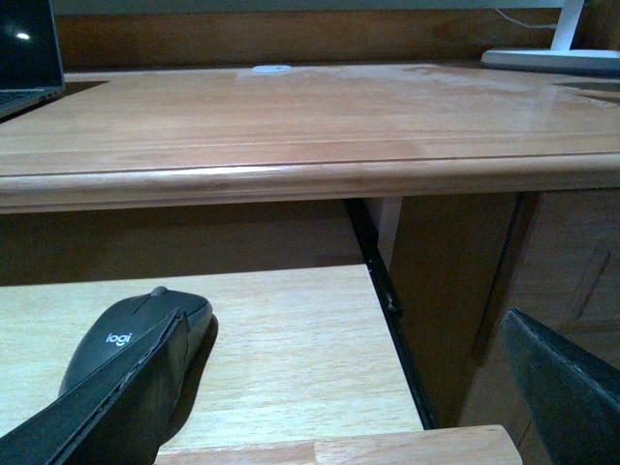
From this vantage point, how far off is the pale wooden pull-out shelf near x=291, y=349 in cm? Digits only.
21.9

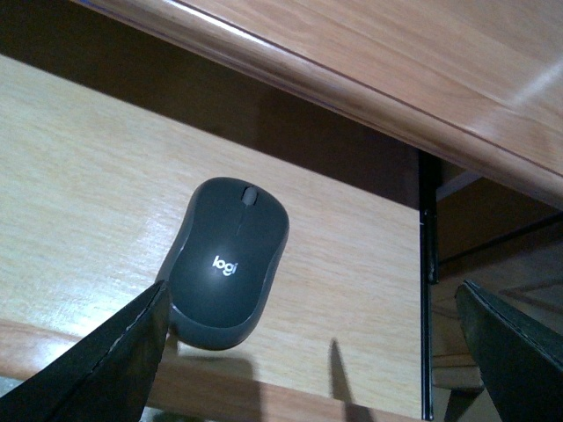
From this vantage point, how far off is the desktop near x=395, y=53 in cm? Digits only.
21.1

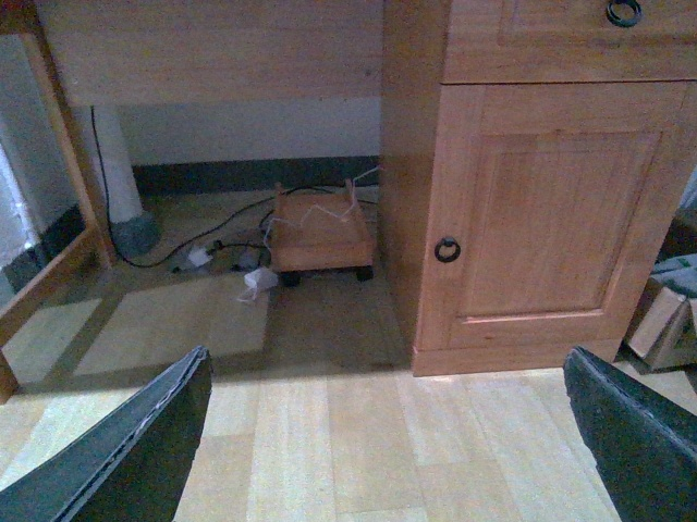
From this vantage point, how far off is the white plug near x=258, y=282 in cm? Digits only.
109.9

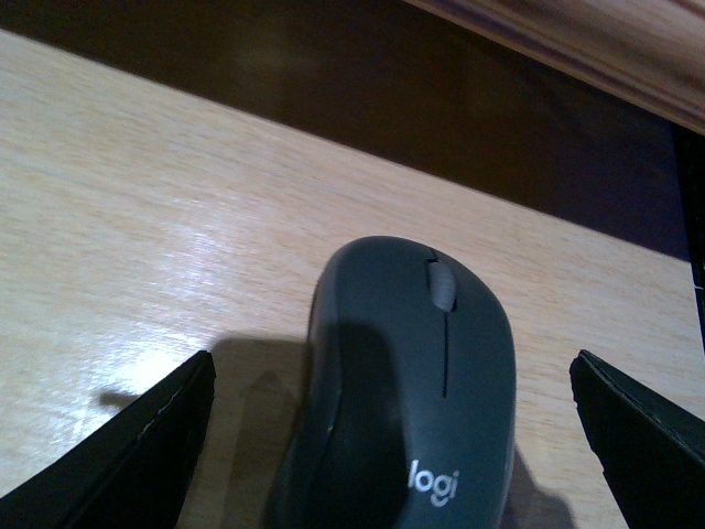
From this vantage point, how far off is the paler wood board near x=166, y=220 in cm? Digits only.
12.6

